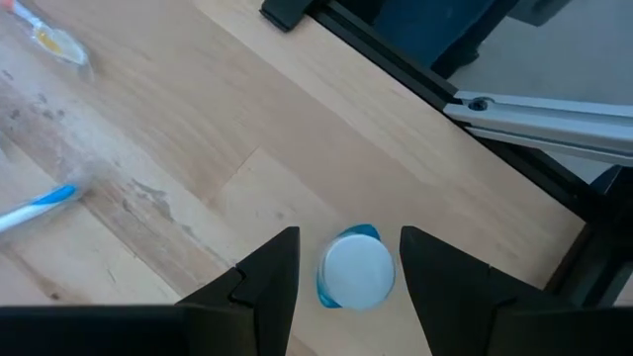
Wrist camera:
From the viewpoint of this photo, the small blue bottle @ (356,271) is 9.0cm away.
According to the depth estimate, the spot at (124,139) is 19.5cm from the camera.
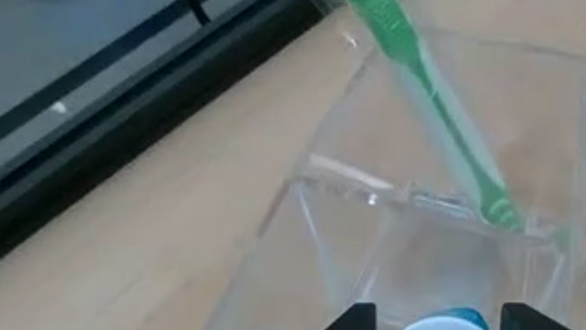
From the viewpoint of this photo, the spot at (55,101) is 157.2cm away.
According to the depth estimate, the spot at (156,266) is 22.8cm from the camera.
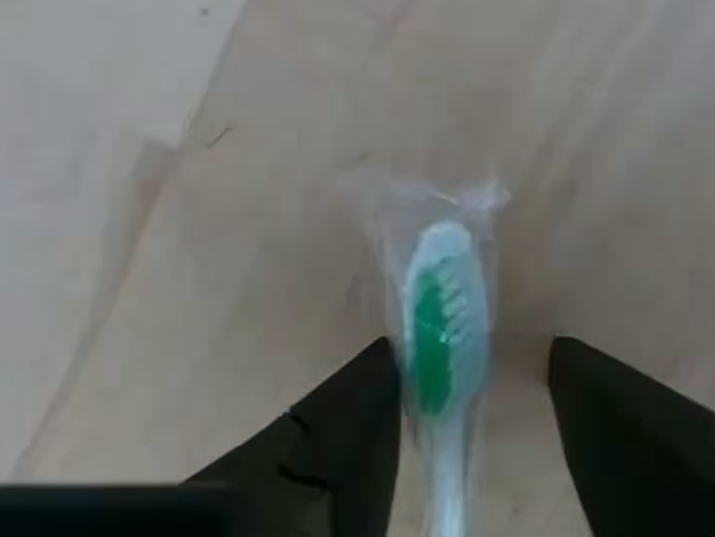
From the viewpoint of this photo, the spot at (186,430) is 11.4cm away.
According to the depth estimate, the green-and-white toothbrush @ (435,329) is 9.7cm from the camera.
